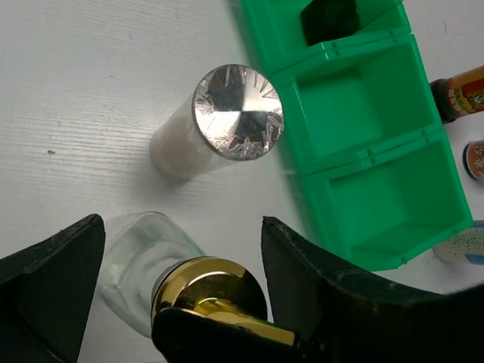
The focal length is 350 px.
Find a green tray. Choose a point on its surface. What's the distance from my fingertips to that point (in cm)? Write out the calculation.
Where the fingertips would meet: at (181, 223), depth ≈ 14.9 cm
Green tray: at (376, 211), depth ≈ 46.6 cm
Ahead = object depth − fingertip depth = 46.6 − 14.9 = 31.7 cm
Right of the fingertips ≈ 25.1 cm
Down from the fingertips ≈ 2.0 cm
Distance = √(ahead² + right² + down²) = √(31.7² + 25.1² + 2.0²) = 40.5 cm
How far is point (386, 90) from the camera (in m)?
0.452
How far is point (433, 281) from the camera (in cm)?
48.9
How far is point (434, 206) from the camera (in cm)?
43.9
